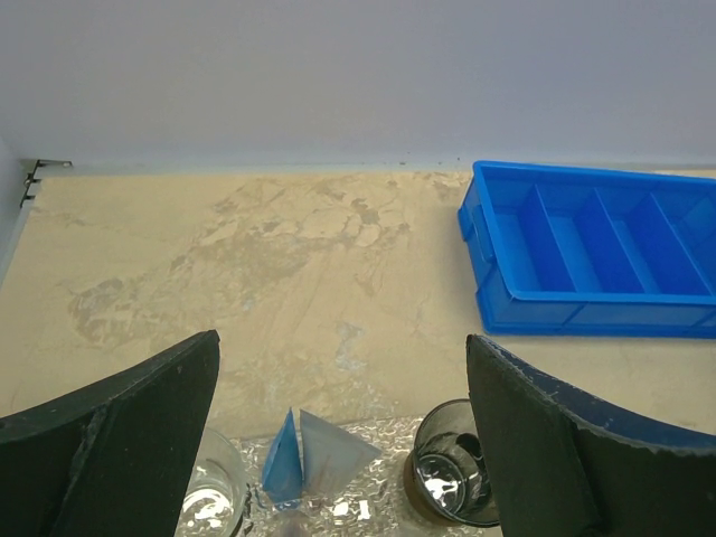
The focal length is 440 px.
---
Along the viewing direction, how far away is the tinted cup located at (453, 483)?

The range from the camera to the tinted cup located at (453, 483) is 34.7 centimeters.

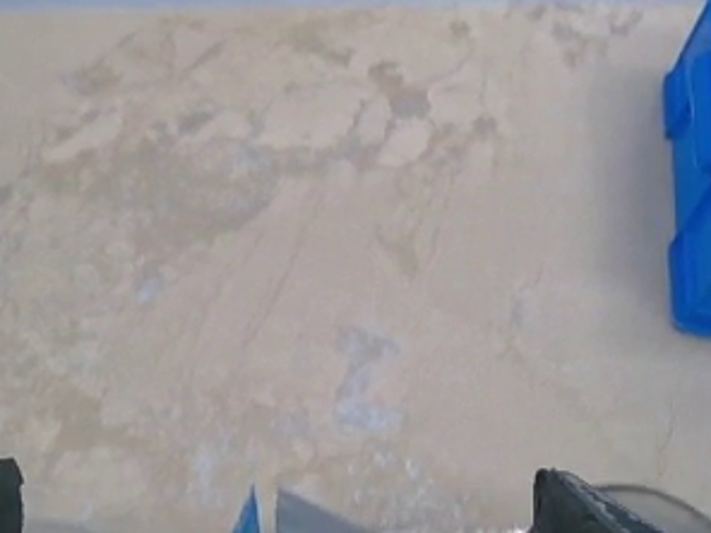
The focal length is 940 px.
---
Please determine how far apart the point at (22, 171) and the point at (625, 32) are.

Straight-line distance, the point at (22, 171) to the point at (625, 32): 38.3 centimeters.

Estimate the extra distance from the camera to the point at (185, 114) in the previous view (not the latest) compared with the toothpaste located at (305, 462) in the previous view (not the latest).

The front-to-back separation from the toothpaste located at (305, 462) in the previous view (not the latest) back to the point at (185, 114) in the previous view (not the latest) is 26.5 centimeters.

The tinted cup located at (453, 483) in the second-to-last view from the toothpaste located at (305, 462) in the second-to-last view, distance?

The distance separating the tinted cup located at (453, 483) in the second-to-last view and the toothpaste located at (305, 462) in the second-to-last view is roughly 13.6 centimeters.

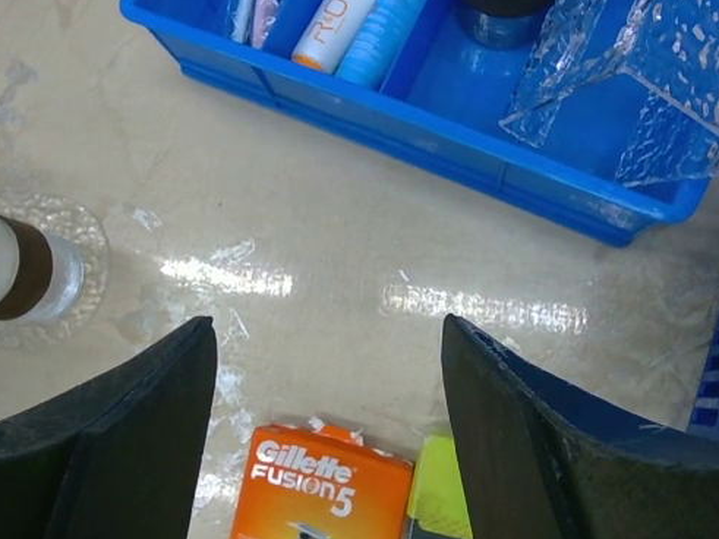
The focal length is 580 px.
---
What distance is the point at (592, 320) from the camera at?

Measured from the camera, the point at (592, 320) is 35.8 centimeters away.

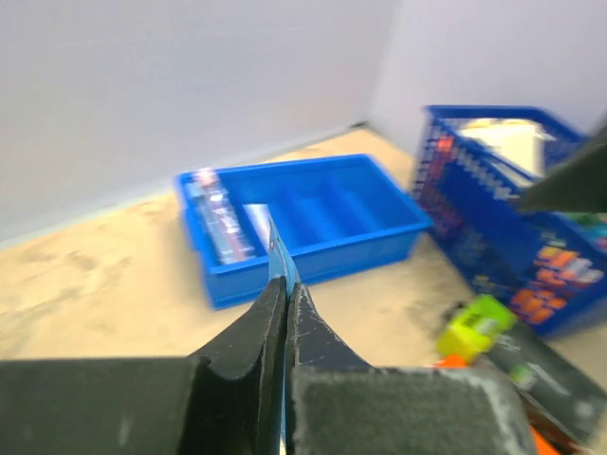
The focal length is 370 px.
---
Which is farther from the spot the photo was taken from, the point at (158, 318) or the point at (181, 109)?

Of the point at (158, 318) and the point at (181, 109), the more remote from the camera is the point at (181, 109).

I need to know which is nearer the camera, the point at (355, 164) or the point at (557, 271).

Out of the point at (355, 164) and the point at (557, 271), closest to the camera is the point at (557, 271).

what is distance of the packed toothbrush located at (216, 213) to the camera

The camera is separated from the packed toothbrush located at (216, 213) by 53.1 centimeters.

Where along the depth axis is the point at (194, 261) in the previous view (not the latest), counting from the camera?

The point at (194, 261) in the previous view (not the latest) lies at roughly 40.1 centimeters from the camera.

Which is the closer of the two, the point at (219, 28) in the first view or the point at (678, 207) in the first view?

Looking at the point at (219, 28) in the first view and the point at (678, 207) in the first view, the camera sits closer to the point at (219, 28) in the first view.

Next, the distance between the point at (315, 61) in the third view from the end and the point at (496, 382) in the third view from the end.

distance from the point at (315, 61) in the third view from the end to the point at (496, 382) in the third view from the end is roughly 23.1 centimeters

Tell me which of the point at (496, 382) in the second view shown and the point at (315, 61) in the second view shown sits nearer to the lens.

From the camera's viewpoint, the closer of the point at (496, 382) in the second view shown and the point at (315, 61) in the second view shown is the point at (496, 382) in the second view shown.

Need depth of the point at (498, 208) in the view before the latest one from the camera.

The distance between the lens and the point at (498, 208) in the view before the latest one is 37.8 centimeters.

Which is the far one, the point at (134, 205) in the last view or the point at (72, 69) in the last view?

Seen from the camera, of the point at (134, 205) in the last view and the point at (72, 69) in the last view the further one is the point at (134, 205) in the last view.

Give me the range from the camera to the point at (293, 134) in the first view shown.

The estimated depth of the point at (293, 134) in the first view shown from the camera is 59.3 centimeters.

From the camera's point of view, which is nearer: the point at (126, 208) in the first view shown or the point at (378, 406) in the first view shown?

Of the point at (126, 208) in the first view shown and the point at (378, 406) in the first view shown, the one in front from the camera's view is the point at (378, 406) in the first view shown.

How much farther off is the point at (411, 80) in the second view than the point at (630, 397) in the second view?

The extra depth of the point at (411, 80) in the second view over the point at (630, 397) in the second view is 10.7 centimeters.

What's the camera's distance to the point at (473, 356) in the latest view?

The point at (473, 356) in the latest view sits 46.0 centimeters from the camera.

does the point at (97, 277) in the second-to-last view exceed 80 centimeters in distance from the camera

no

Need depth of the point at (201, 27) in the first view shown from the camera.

The distance between the lens and the point at (201, 27) in the first view shown is 46.7 centimeters.

